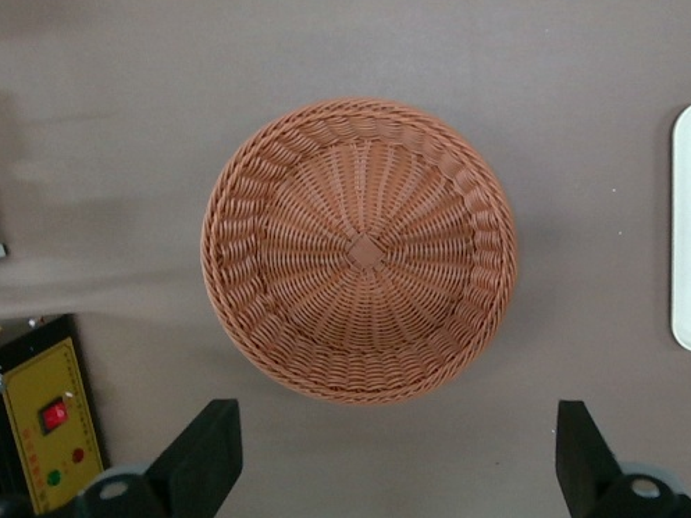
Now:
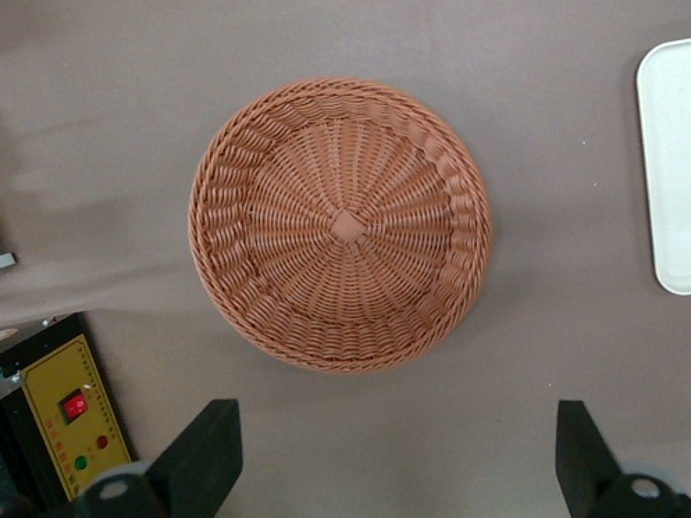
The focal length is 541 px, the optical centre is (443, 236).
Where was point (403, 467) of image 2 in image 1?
[394, 504]
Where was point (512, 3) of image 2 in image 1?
[558, 43]
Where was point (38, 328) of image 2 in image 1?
[24, 328]
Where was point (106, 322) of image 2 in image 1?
[96, 327]
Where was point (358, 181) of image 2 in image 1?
[382, 206]
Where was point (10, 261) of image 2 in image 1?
[0, 253]
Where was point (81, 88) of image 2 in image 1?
[101, 80]
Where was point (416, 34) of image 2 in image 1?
[458, 63]
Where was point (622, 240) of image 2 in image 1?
[641, 291]
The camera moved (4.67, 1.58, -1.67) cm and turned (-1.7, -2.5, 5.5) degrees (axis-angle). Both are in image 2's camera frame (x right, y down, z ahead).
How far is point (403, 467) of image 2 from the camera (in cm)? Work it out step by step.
Match in image 1: (394, 504)
Lens distortion: small
Corrected for the turn = (394, 504) rotated by (1.7, 2.5, -5.5) degrees = (443, 486)
Parallax in x = 443 − 403 = 40 px
Pixels from centre = 443 − 443 = 0 px
Depth = (focal length × move right − pixels from centre × move ahead) / parallax = (541 × 4.67 − 0 × (-1.67)) / 40 = (2526.47 − 0) / 40 = 2526.47 / 40 = 63.2 cm
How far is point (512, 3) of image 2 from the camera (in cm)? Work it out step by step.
Match in image 1: (558, 43)
Lens distortion: small
Corrected for the turn = (558, 43) rotated by (1.7, 2.5, -5.5) degrees = (564, 11)
Parallax in x = 564 − 512 = 52 px
Pixels from centre = 564 − 443 = 121 px
Depth = (focal length × move right − pixels from centre × move ahead) / parallax = (541 × 4.67 − 121 × (-1.67)) / 52 = (2526.47 − (-202.07)) / 52 = 2728.54 / 52 = 52.5 cm
